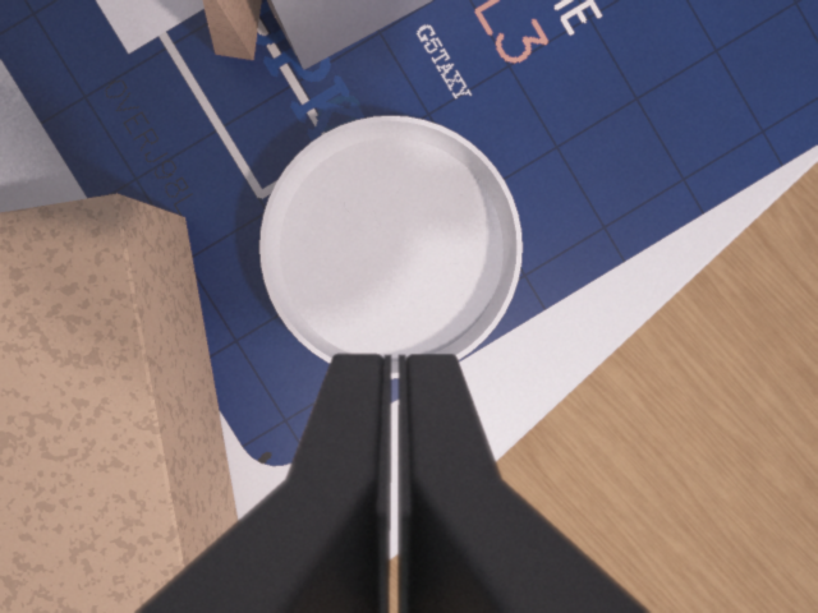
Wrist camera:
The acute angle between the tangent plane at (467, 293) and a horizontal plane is 0 deg.
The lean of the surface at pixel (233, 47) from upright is 0 deg.
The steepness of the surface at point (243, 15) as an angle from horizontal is 90 deg.
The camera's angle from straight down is 2 deg.
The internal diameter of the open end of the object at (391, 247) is 9.2 cm.
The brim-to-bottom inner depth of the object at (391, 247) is 1.3 cm.
